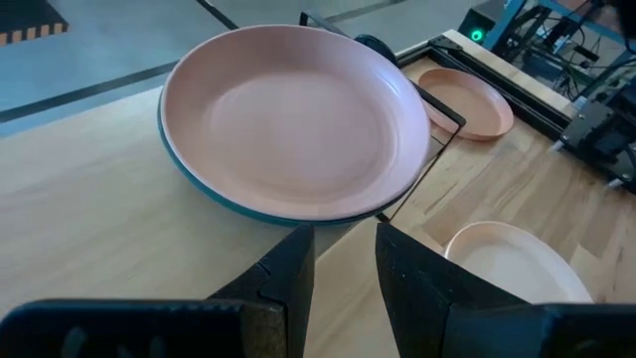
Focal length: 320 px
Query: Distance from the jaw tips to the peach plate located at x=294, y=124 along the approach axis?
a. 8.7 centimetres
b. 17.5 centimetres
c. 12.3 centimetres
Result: b. 17.5 centimetres
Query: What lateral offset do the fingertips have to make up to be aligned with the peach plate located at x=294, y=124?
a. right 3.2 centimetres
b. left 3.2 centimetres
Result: b. left 3.2 centimetres
